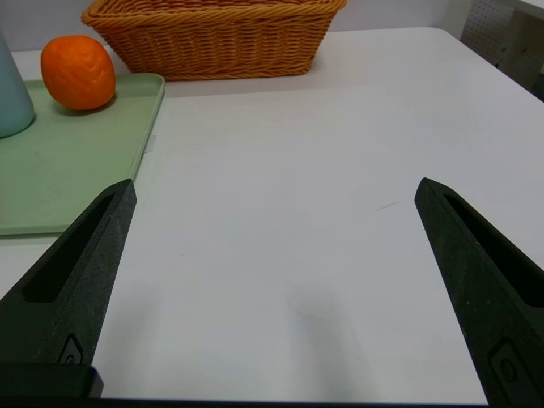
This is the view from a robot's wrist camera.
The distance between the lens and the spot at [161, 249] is 24.6 cm.
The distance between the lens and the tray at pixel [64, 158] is 32.3 cm.
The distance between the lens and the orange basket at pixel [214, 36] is 40.2 cm.
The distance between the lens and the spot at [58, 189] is 29.0 cm.
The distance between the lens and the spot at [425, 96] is 41.2 cm.
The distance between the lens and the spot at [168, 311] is 21.1 cm.
